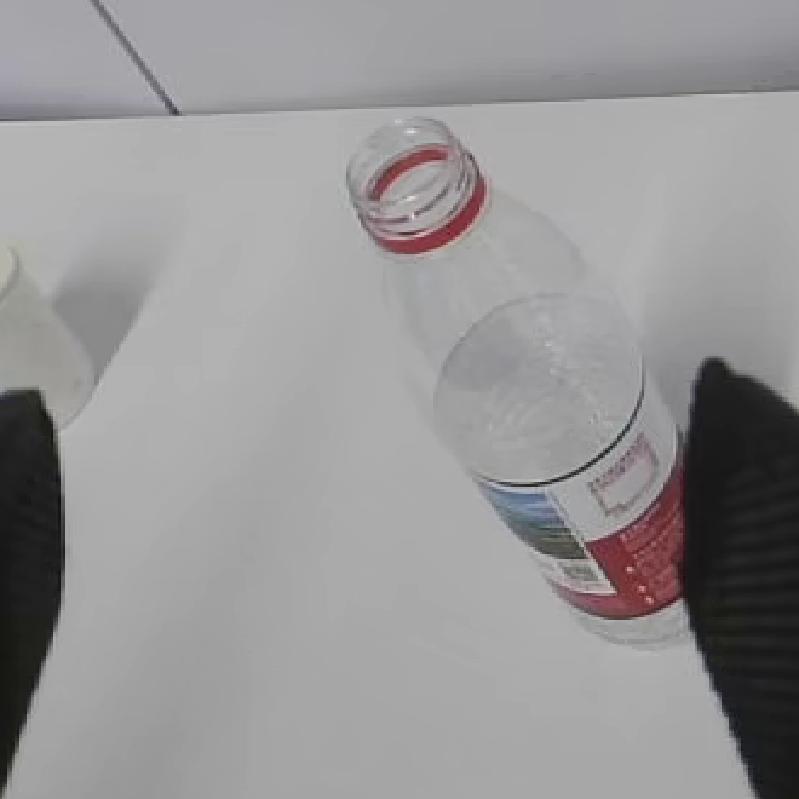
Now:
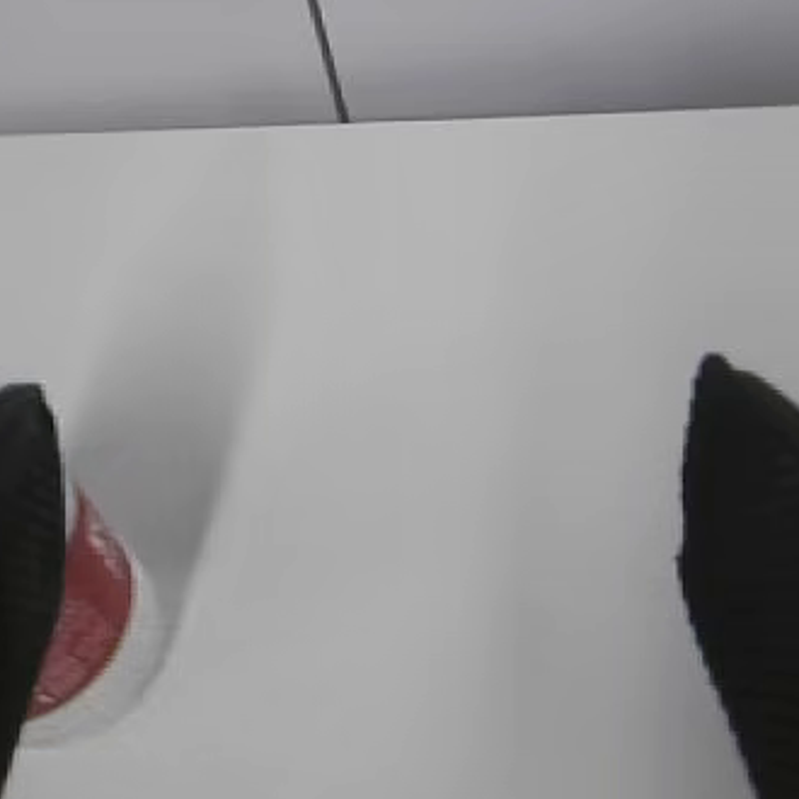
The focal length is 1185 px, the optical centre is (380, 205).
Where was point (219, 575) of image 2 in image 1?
hidden
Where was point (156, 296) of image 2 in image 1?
[696, 251]
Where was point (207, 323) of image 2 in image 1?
[748, 276]
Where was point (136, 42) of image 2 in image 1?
[667, 15]
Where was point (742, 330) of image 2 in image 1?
out of view
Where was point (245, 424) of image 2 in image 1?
[794, 372]
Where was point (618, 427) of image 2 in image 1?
out of view
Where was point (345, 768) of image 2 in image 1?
out of view
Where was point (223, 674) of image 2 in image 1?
hidden
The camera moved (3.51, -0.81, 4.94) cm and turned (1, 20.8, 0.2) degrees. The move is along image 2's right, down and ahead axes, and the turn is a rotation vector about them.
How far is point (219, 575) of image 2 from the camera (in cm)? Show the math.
In image 1: hidden, so can't triangulate
Depth by eye ≈ 38.9 cm
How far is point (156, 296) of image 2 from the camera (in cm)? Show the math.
In image 1: (696, 251)
Lens distortion: small
Corrected for the turn = (696, 251) rotated by (-1, -20.8, -0.2) degrees = (258, 270)
Shift in x = 258 − 156 = 102 px
Pixels from centre = 258 − 380 = -122 px
Depth = (focal length × move right − pixels from centre × move ahead) ÷ shift = (1185 × 3.51 − (-122) × 4.94) ÷ 102 = (4159.35 − (-602.68)) ÷ 102 = 4762.03 ÷ 102 = 46.7 cm
